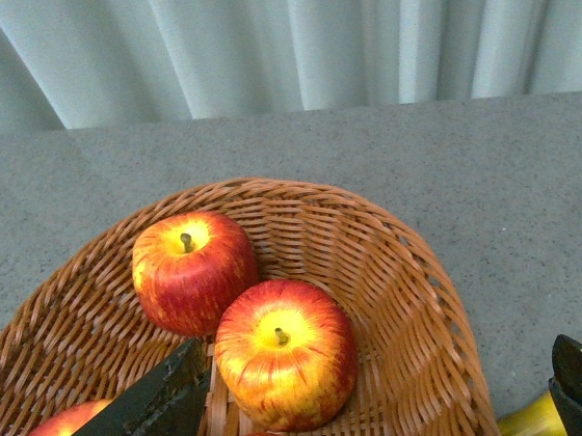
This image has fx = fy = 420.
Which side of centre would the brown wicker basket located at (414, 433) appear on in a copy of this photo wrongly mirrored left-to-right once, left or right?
left
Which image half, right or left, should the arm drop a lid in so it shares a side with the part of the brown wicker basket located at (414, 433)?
right
